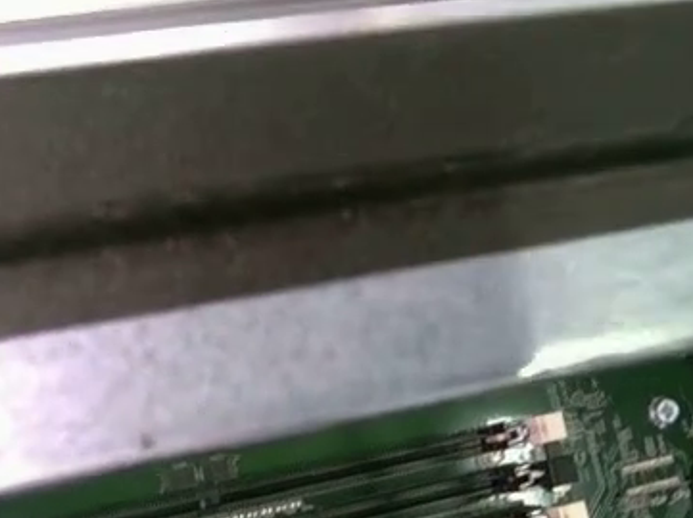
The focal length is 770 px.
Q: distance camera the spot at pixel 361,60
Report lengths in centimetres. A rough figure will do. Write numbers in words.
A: Four centimetres.
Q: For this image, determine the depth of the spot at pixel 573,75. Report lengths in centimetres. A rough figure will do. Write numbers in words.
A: Four centimetres.
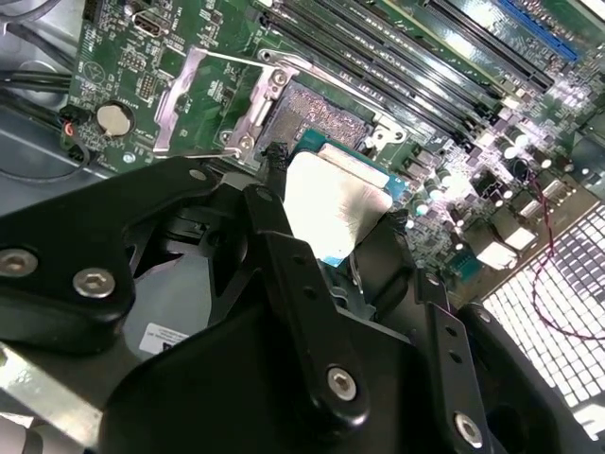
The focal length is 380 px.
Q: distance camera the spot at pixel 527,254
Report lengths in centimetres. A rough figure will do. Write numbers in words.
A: Twenty-five centimetres.
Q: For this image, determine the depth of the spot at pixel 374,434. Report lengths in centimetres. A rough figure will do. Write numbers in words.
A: Six centimetres.
